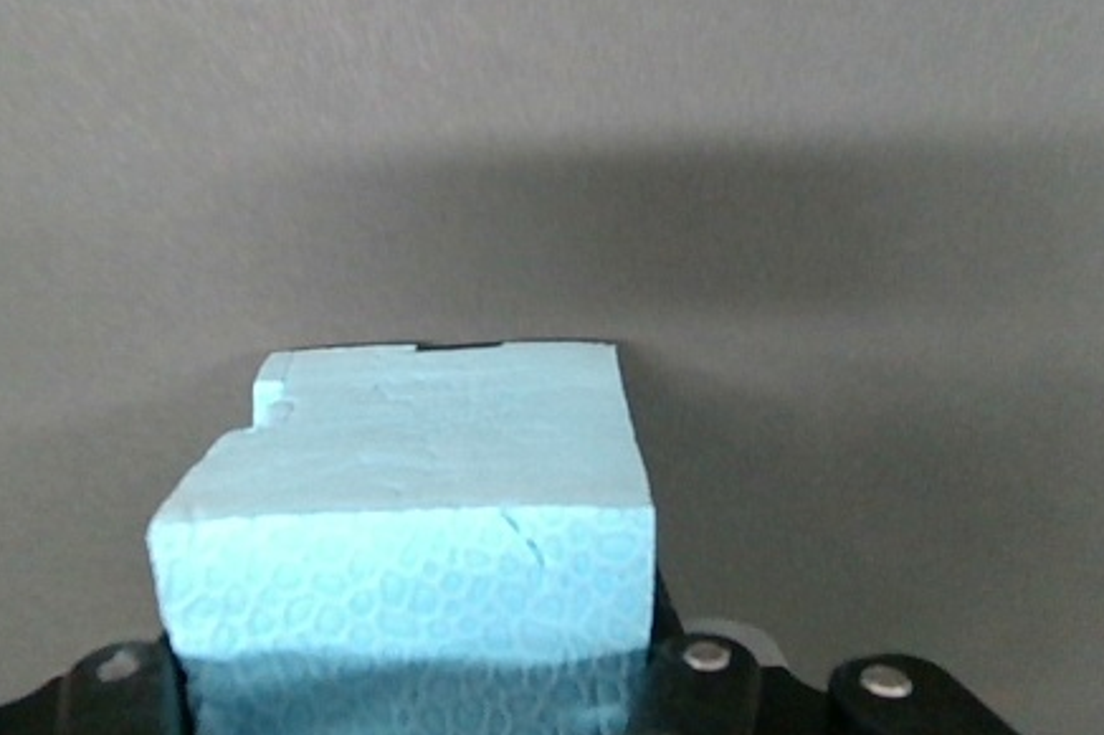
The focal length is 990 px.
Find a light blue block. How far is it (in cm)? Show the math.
Pixel: (403, 568)
Edges: (158, 591), (652, 591)
Size in pixels = 652 - 158 = 494 px
True size ≈ 5.5 cm
Depth = focal length * true size / size in pixels = 990 * 5.5 / 494 = 11.0 cm
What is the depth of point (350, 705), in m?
0.11
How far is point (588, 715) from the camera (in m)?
0.11
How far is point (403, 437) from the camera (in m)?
0.13
